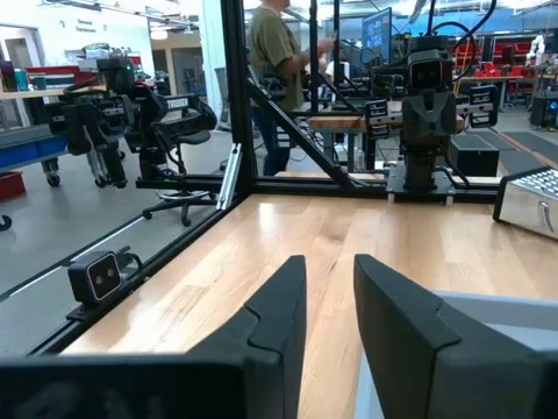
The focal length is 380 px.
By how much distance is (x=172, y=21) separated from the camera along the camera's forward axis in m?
4.904

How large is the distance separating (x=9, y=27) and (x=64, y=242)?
10.716ft

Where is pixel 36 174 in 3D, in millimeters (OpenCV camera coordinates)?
(-2584, -380, 4147)

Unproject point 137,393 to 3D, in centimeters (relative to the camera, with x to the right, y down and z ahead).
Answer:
(-1.3, 1.7, 3.5)

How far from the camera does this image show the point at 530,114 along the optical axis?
4870 mm

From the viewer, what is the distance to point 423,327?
6.5 centimetres

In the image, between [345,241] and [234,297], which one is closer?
[234,297]

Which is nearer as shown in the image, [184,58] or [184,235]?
[184,235]

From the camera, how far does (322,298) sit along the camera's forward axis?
42.8 centimetres

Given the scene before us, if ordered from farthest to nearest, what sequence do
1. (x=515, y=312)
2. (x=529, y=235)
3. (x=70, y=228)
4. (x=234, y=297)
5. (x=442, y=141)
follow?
(x=70, y=228)
(x=442, y=141)
(x=529, y=235)
(x=234, y=297)
(x=515, y=312)

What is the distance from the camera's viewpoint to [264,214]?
0.693m

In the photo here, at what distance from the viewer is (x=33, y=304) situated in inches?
76.26

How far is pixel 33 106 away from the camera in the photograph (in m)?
3.219

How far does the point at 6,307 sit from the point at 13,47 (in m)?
3.755

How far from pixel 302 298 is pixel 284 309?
1.3 cm

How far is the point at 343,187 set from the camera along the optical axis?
0.768 m

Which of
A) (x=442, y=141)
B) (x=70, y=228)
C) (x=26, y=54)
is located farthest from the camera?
(x=26, y=54)

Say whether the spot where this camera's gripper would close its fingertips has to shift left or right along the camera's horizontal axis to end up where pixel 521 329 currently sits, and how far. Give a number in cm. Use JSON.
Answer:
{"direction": "right", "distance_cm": 21.9}

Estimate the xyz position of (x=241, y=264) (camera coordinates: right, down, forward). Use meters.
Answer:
(-0.050, 0.075, 0.517)

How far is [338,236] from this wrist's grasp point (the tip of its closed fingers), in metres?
0.485

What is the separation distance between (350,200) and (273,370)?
703 millimetres

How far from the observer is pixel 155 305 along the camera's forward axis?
434 mm

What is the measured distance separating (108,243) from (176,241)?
2.151 meters

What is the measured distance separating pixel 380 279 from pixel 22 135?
3.603 meters

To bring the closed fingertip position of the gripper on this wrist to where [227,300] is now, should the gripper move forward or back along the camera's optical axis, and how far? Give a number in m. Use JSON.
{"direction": "forward", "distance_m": 0.326}

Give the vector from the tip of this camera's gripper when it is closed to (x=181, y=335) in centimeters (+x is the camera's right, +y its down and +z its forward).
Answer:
(-11.2, 10.7, 27.2)

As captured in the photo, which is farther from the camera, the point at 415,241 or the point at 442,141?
the point at 442,141
